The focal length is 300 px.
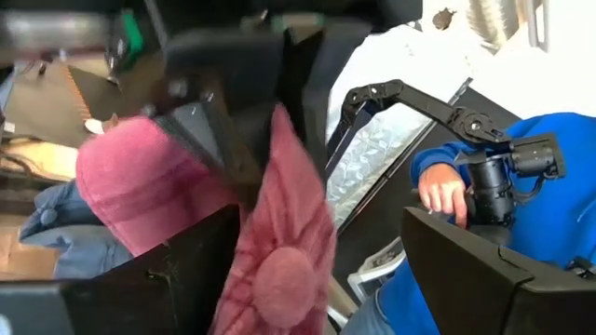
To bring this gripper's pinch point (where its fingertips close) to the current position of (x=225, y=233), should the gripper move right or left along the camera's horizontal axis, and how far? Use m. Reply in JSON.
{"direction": "left", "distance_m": 0.032}

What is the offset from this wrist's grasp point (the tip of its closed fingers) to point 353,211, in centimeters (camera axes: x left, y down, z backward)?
(-41.2, 31.3, -229.2)

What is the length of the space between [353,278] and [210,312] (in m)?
1.71

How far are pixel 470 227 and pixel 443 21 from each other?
327.8 centimetres

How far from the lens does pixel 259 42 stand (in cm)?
7.9

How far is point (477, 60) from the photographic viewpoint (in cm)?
295.8

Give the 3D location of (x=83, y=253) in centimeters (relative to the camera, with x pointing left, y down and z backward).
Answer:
(21.8, 8.4, -30.0)

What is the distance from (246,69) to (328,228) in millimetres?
54

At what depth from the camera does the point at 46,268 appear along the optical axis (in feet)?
1.21

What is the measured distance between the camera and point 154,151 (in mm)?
124

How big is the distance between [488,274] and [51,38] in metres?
0.12

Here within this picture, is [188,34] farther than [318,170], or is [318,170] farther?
[318,170]

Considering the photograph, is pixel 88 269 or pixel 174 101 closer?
pixel 174 101

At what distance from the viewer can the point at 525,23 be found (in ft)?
8.87

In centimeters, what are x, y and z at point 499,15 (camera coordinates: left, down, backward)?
(-189.5, -147.0, -283.4)

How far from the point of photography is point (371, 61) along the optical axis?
2.33 meters

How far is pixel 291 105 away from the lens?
102mm

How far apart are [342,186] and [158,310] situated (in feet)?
8.04

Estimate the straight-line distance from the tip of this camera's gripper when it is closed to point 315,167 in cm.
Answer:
2.1

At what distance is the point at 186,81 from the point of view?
0.08 meters

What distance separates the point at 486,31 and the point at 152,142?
3645 mm

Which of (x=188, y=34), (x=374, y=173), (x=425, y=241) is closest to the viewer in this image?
(x=188, y=34)

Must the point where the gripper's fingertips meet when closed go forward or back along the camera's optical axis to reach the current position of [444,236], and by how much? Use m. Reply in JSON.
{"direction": "back", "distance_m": 0.028}

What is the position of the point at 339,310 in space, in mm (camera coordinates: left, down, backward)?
(-290, 1038, -2219)

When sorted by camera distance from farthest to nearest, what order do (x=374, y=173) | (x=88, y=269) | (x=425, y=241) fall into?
(x=374, y=173) > (x=88, y=269) > (x=425, y=241)

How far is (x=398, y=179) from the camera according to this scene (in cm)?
223.3
